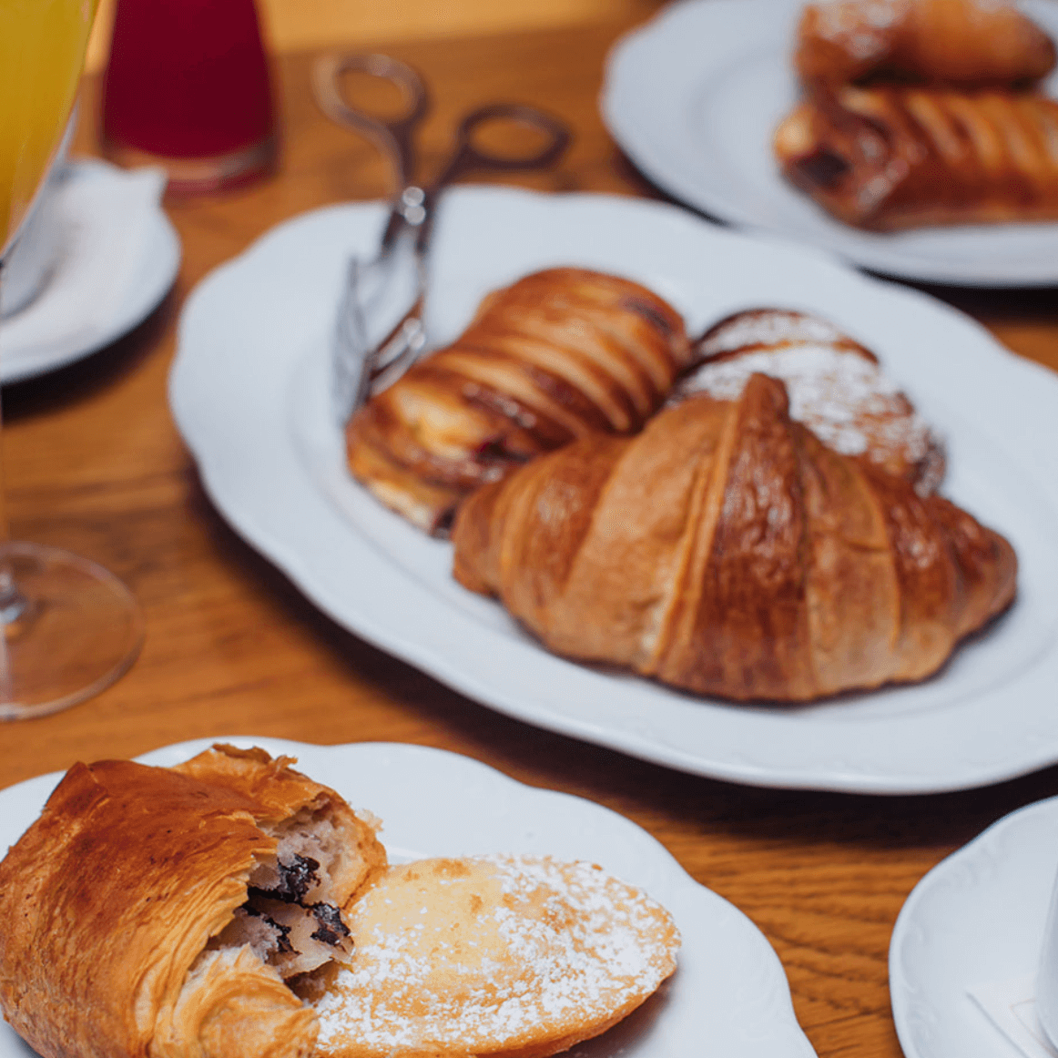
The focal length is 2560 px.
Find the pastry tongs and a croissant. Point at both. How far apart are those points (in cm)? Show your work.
Pastry tongs: pixel (410, 219), depth ≈ 80.5 cm
Croissant: pixel (733, 557), depth ≈ 63.9 cm
Gap in the image plane ≈ 14.0 cm
Depth gap = 80.5 - 63.9 = 16.6 cm
Straight-line distance = sqrt(gap in the image plane^2 + depth gap^2) = sqrt(14.0^2 + 16.6^2) = 21.7 cm
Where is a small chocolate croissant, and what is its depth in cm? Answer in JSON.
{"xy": [174, 922], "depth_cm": 50.8}
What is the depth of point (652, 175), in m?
0.865
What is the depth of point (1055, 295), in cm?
85.0
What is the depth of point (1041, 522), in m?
0.714
